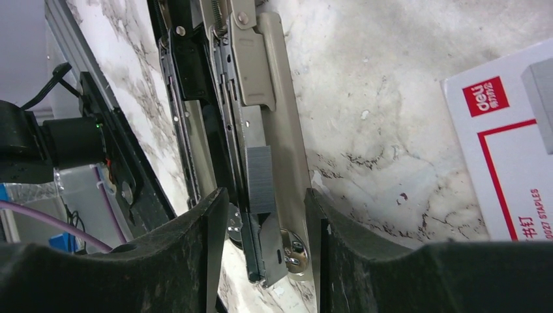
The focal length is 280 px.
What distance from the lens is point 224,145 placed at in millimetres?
180

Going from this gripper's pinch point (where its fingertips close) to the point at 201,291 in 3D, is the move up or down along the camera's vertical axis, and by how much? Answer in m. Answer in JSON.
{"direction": "down", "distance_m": 0.026}

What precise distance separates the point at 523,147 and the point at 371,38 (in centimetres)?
6.8

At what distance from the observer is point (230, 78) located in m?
0.144

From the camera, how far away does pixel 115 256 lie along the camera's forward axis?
0.200 ft

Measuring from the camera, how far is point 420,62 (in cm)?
10.7

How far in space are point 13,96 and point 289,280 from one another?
681 millimetres

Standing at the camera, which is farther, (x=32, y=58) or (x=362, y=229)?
(x=32, y=58)

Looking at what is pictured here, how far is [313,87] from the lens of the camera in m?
0.143

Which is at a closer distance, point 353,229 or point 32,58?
point 353,229

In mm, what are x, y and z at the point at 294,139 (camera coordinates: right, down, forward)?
(9, -10, 151)

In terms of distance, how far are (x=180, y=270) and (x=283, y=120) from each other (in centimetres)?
9.6

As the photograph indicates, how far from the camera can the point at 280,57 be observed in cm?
14.9

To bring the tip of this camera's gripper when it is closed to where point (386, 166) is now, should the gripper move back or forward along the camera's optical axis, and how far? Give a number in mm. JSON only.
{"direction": "back", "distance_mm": 24}

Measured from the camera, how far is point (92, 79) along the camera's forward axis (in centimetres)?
38.7

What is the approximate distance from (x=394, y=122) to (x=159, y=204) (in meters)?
0.279

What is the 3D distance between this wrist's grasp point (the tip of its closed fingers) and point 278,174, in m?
0.014

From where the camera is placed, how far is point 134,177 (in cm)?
33.1

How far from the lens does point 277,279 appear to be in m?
0.159

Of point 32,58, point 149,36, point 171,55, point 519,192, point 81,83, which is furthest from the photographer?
point 32,58

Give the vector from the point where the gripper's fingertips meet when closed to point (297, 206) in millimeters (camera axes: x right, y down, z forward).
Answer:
(16, 8, 7)

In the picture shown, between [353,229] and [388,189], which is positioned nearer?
[353,229]

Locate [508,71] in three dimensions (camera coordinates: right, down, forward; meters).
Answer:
(0.068, -0.025, 0.082)

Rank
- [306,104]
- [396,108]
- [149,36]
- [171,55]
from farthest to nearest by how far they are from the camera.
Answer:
[149,36], [171,55], [306,104], [396,108]

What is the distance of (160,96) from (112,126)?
14.4cm

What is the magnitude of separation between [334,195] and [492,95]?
81mm

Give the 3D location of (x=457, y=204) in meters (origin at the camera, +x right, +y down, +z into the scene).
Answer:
(0.069, 0.018, 0.108)
